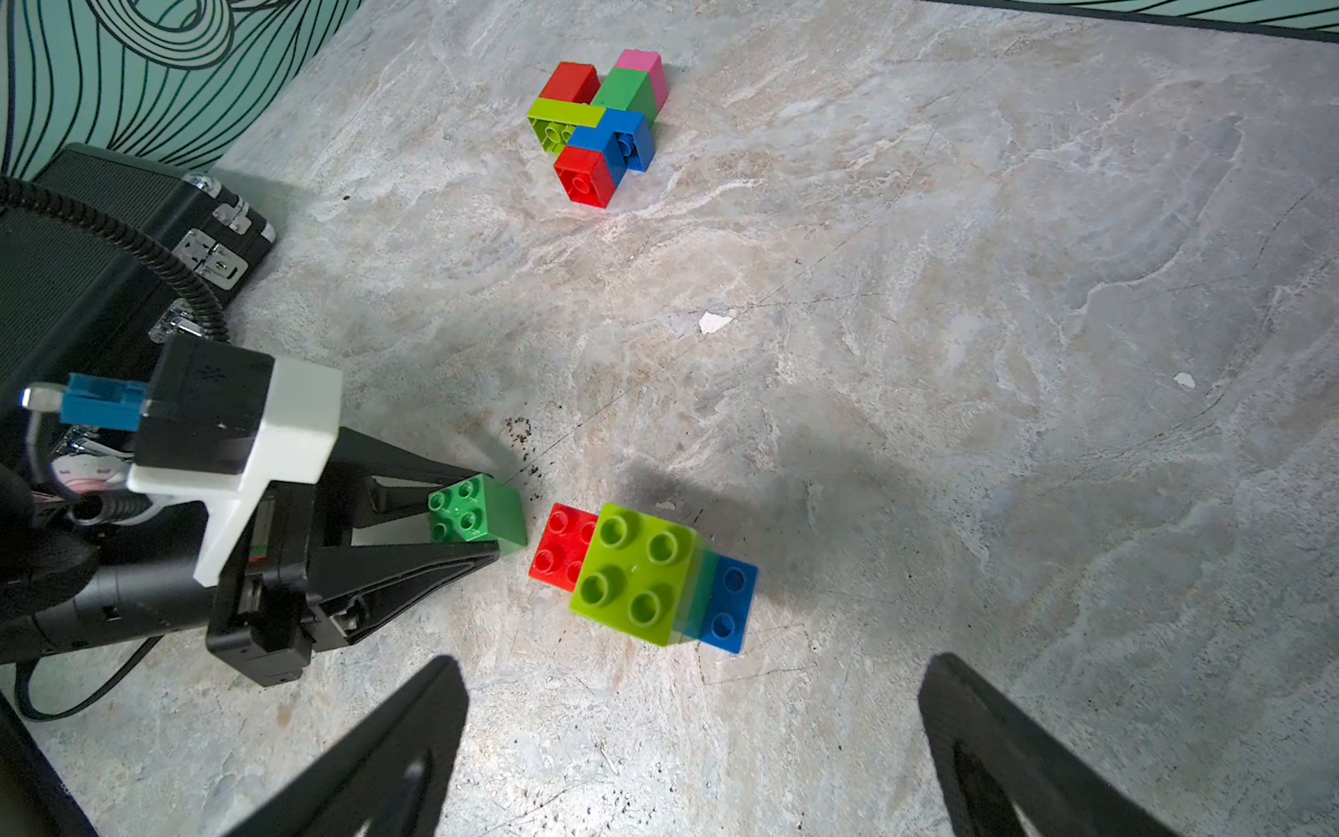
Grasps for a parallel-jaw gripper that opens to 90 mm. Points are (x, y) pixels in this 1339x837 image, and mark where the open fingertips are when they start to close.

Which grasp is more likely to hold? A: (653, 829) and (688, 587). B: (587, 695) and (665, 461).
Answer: B

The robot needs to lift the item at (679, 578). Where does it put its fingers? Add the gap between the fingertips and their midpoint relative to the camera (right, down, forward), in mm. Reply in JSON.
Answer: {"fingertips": [[652, 677], [697, 505]], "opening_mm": 55, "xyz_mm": [-2, 56, 164]}

